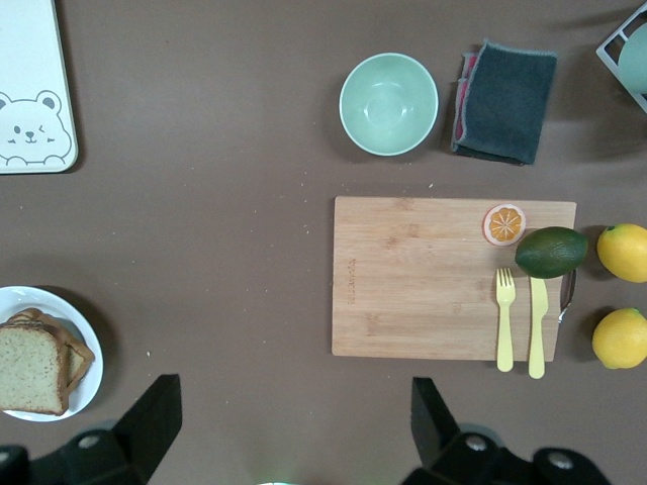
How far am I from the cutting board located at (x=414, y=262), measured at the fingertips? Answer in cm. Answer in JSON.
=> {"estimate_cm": 41.3}
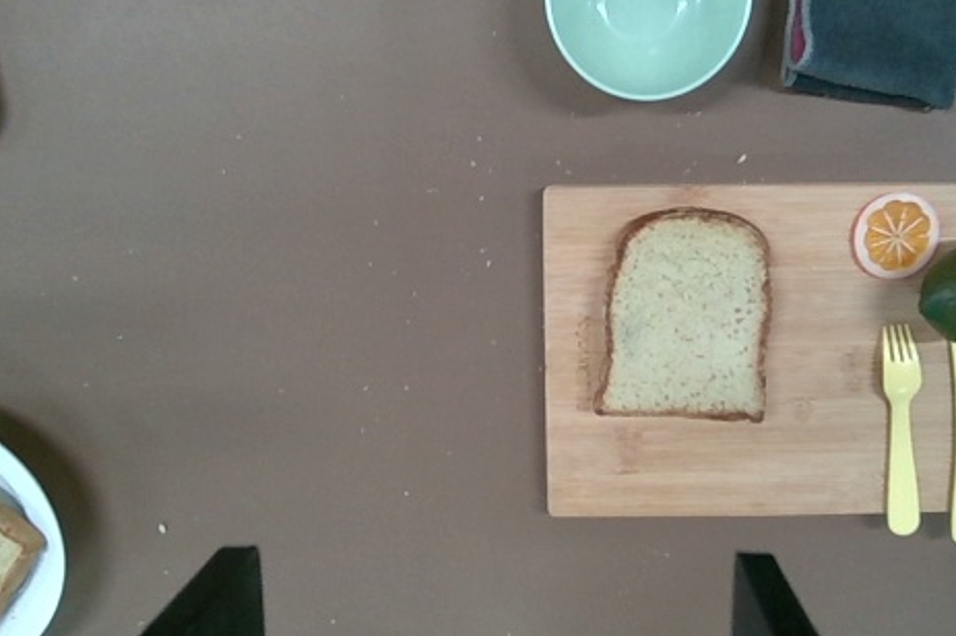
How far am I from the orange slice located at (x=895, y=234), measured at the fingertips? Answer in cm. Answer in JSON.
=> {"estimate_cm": 43.9}
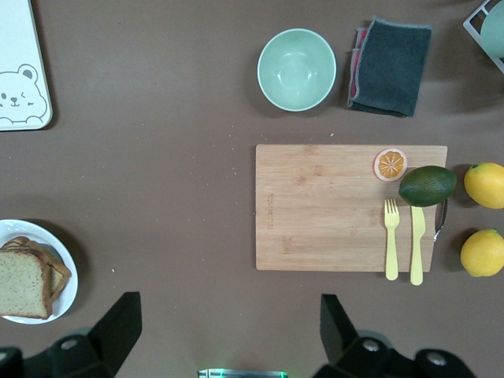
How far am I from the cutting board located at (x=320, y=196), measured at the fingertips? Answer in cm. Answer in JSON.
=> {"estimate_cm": 40.7}
